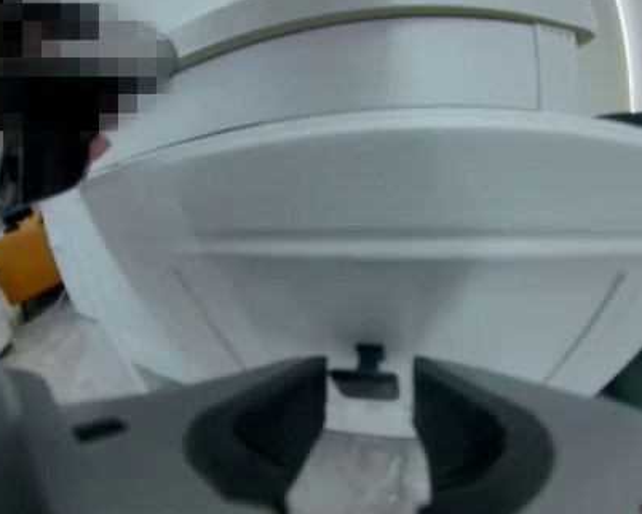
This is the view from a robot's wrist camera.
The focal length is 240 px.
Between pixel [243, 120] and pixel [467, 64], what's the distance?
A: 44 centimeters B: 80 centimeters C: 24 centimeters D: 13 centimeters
C
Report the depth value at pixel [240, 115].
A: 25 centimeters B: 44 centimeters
A
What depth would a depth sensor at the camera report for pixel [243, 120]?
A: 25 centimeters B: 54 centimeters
A
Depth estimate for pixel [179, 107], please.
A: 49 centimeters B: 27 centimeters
B
